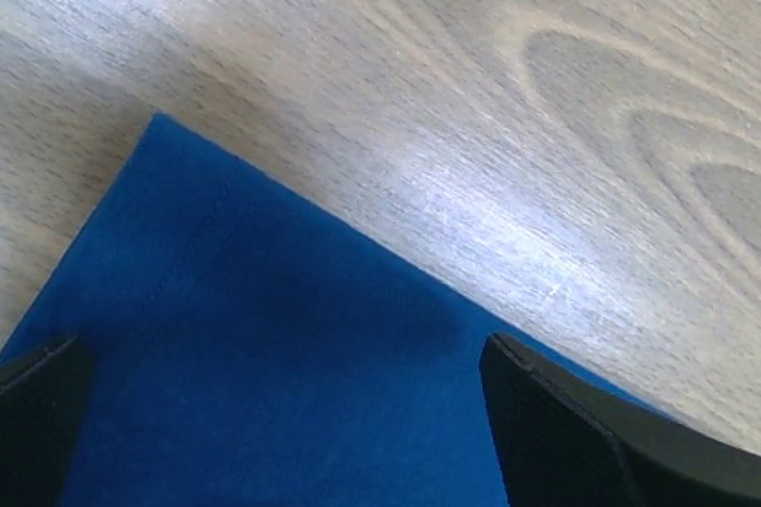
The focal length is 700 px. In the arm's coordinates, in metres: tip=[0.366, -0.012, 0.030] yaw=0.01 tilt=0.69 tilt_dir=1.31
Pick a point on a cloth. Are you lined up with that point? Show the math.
Cloth: pixel (282, 504)
Where the gripper would land if lowered vertically: (272, 336)
Error right in the picture ≈ 0.003 m
Error up in the picture ≈ -0.044 m
Picture right, in the arm's axes = (cos(yaw), sin(yaw)) = (cos(0.01), sin(0.01)) = (1.000, 0.010)
Picture up, in the arm's axes = (-sin(yaw), cos(yaw)) = (-0.010, 1.000)
Move = error right × picture right + error up × picture up = 0.003 × (1.000, 0.010) + (-0.044) × (-0.010, 1.000) = (0.003, -0.044) m
New position = tip + move = (0.366, -0.012) + (0.003, -0.044) = (0.369, -0.056) m
Length of the move = √(0.003² + (-0.044)²) = 0.044 m
Lined up (within 0.02 m)? 0.044 ≥ 0.02, so no
